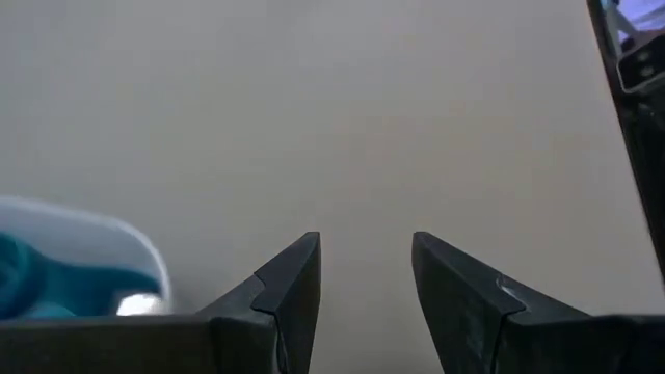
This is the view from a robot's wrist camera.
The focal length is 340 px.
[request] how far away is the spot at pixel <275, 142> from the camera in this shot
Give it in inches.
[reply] 8.4
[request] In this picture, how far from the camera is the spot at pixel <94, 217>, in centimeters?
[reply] 16.5
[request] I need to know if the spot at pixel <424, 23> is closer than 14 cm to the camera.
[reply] no
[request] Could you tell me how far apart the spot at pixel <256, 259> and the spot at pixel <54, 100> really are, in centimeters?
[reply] 14.6
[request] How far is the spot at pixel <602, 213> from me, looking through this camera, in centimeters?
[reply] 26.5
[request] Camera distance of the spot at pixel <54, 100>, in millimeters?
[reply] 189
